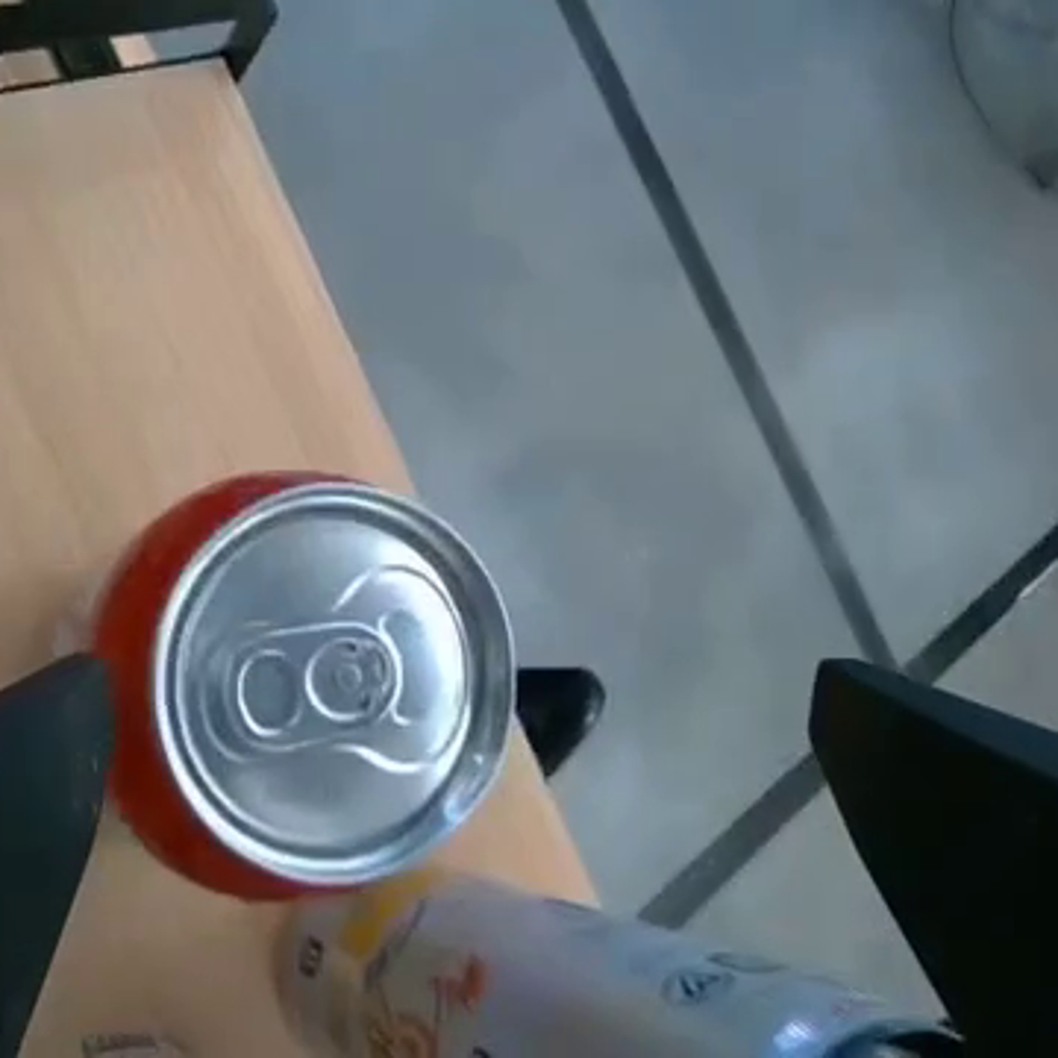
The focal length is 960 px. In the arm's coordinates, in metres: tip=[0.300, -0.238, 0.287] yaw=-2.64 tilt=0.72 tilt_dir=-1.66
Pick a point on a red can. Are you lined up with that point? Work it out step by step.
Red can: at (318, 683)
Going straight down, the gripper lands at: (393, 699)
Offset right in the image ≈ -0.012 m
Offset up in the image ≈ 0.002 m
Image right, in the arm's axes = (cos(yaw), sin(yaw)) = (cos(-2.64), sin(-2.64)) = (-0.877, -0.481)
Image up, in the arm's axes = (-sin(yaw), cos(yaw)) = (0.481, -0.877)
Move = offset right × image right + offset up × image up = -0.012 × (-0.877, -0.481) + 0.002 × (0.481, -0.877) = (0.011, 0.004) m
New position = tip + move = (0.300, -0.238) + (0.011, 0.004) = (0.311, -0.234) m
Distance to move = √(0.011² + 0.004²) = 0.012 m
Lined up (within 0.02 m)? 0.012 < 0.02, so yes
